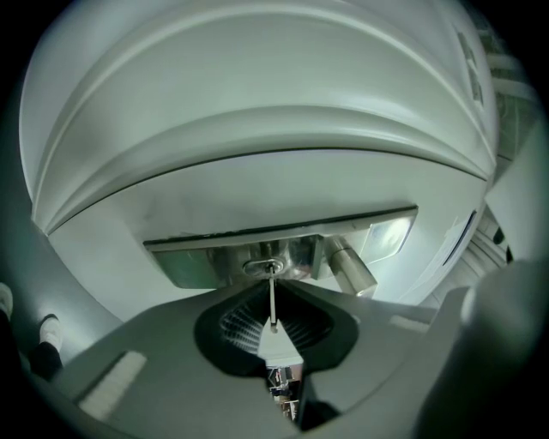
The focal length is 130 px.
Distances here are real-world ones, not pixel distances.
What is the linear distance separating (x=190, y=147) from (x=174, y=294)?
0.194m

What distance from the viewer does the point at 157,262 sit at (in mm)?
103

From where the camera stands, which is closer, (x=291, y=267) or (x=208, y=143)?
(x=208, y=143)

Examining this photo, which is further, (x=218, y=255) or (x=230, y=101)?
(x=218, y=255)

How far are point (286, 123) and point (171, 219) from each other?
0.114m

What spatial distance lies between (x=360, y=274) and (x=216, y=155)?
13.5 centimetres

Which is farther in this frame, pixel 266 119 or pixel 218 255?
pixel 218 255

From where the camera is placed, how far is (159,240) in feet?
0.326

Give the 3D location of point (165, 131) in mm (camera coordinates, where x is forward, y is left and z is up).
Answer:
(64, 75, 61)

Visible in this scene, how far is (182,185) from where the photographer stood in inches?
3.20

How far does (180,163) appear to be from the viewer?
77 millimetres

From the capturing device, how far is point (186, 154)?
75 millimetres

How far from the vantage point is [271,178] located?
0.287ft

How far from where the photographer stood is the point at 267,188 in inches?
3.55

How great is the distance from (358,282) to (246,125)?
5.22 inches

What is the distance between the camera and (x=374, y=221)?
0.342 ft

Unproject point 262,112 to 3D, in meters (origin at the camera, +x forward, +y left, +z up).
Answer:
(0.067, 0.007, 0.066)

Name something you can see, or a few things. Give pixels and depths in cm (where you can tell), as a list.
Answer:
- thin key (273,300)
- lock cylinder (264,267): 11.9 cm
